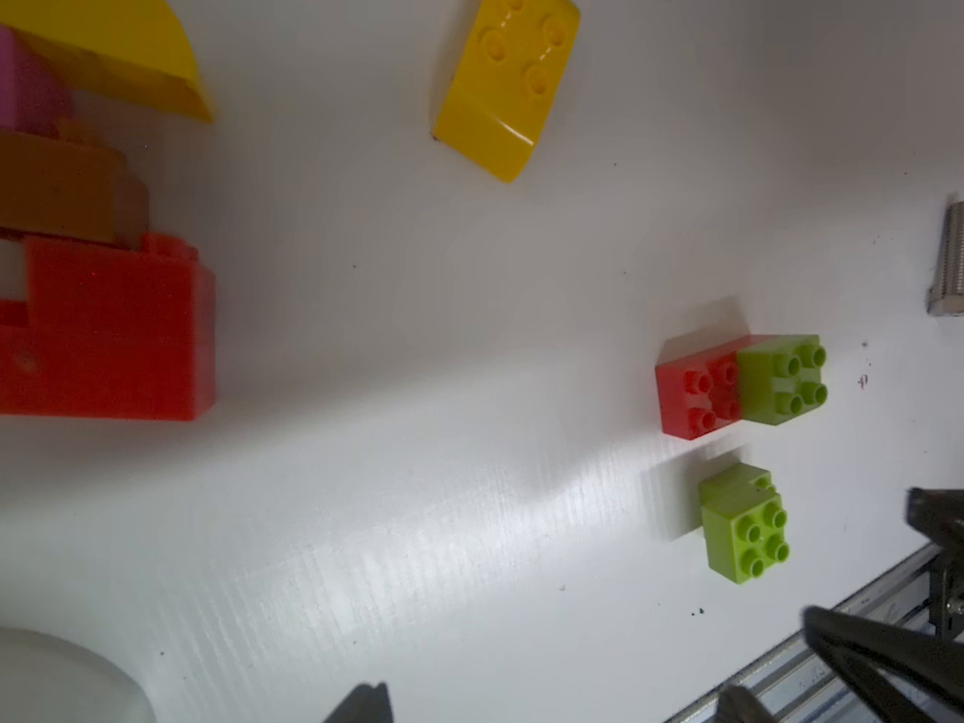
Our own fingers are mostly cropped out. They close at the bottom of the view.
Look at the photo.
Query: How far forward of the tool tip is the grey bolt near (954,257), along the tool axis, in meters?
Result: 0.252 m
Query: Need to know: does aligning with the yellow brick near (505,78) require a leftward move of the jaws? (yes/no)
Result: Yes
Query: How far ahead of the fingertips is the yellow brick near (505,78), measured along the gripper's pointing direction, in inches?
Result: 5.0 in
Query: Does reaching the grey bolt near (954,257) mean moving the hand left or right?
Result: Right
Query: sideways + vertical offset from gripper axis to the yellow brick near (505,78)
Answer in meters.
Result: Left 0.015 m, up 0.113 m
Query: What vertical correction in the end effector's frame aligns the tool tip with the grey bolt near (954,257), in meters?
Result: Up 0.043 m
